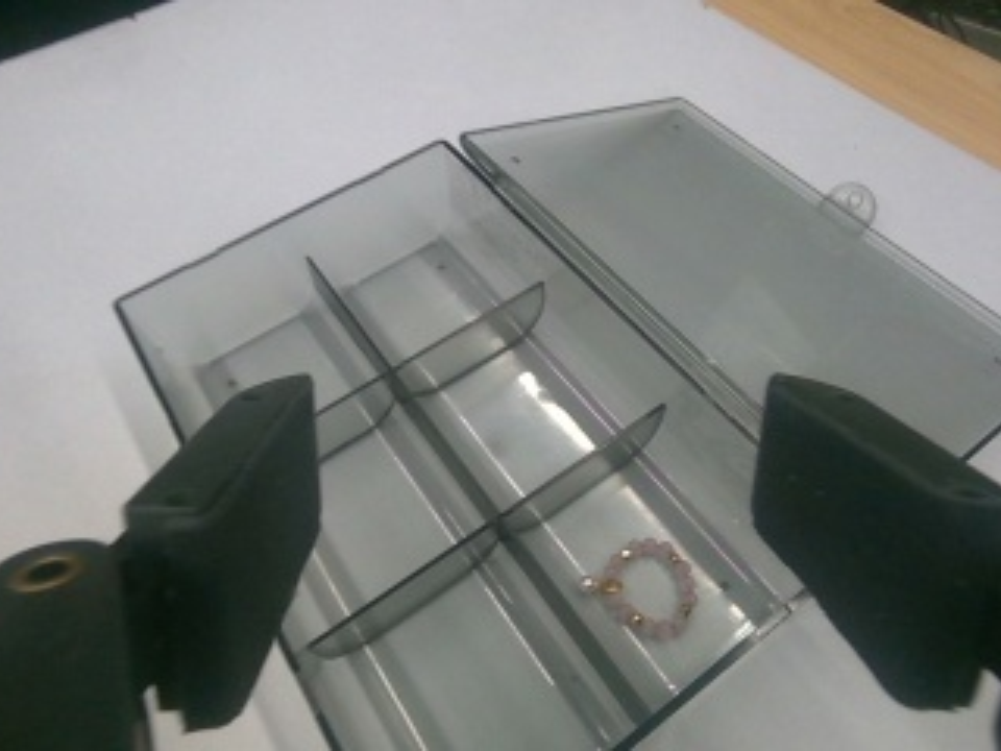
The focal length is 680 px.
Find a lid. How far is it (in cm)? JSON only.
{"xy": [739, 261], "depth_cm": 25.9}
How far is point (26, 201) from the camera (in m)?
0.306
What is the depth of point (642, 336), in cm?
19.5
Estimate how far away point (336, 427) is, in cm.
21.6
